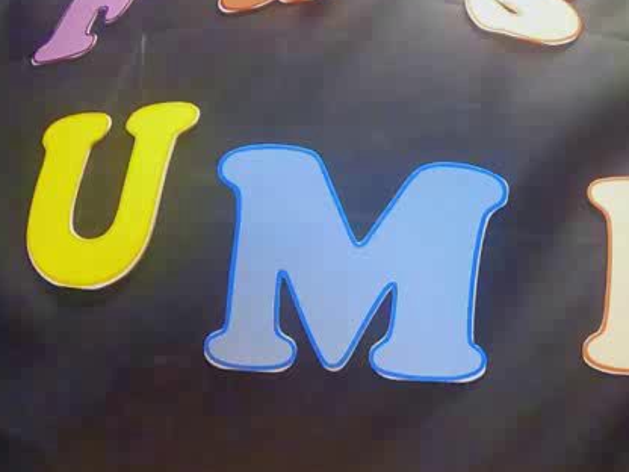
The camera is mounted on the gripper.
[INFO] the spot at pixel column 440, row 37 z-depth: 74.7 cm.
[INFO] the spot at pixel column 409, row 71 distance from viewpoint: 73.1 cm.
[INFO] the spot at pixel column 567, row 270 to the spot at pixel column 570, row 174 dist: 16.5 cm.
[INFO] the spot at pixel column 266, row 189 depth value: 67.4 cm.
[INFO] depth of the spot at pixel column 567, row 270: 58.7 cm.
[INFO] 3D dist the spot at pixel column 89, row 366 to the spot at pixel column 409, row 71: 70.2 cm.
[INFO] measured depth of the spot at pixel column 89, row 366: 67.6 cm.
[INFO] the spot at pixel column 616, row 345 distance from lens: 53.6 cm.
